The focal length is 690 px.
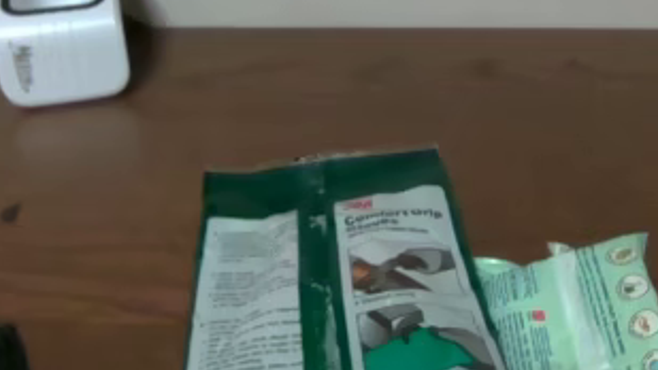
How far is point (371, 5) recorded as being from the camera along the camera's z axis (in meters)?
0.589

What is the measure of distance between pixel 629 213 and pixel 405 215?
0.135m

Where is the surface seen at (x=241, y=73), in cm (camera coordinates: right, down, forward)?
(-6.7, -8.8, 53.9)

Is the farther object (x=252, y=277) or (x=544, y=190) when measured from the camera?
(x=544, y=190)

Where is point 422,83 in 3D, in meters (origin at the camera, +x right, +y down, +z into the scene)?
(0.072, -0.077, 0.519)

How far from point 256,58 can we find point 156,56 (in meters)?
0.083

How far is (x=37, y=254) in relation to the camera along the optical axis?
1.226 feet

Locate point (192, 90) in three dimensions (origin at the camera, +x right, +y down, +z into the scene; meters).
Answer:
(-0.101, -0.071, 0.517)

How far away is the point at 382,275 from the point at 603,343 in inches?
3.84

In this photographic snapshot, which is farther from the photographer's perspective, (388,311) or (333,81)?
(333,81)

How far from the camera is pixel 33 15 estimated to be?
0.473 meters

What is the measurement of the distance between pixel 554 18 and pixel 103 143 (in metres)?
0.388

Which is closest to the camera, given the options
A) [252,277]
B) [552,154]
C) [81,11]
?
[252,277]

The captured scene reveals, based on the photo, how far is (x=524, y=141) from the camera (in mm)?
452

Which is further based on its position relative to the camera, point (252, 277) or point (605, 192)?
point (605, 192)

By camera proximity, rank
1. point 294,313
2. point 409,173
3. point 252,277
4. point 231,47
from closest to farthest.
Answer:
1. point 294,313
2. point 252,277
3. point 409,173
4. point 231,47

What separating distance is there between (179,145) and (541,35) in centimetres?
33.0

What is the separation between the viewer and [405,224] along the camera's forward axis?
1.139 feet

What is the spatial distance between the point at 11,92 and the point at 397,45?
11.66 inches

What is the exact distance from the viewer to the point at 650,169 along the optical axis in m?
0.421

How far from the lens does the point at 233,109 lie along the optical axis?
495mm

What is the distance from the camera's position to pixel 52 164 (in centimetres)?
44.1

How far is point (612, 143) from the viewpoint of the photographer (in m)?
0.447
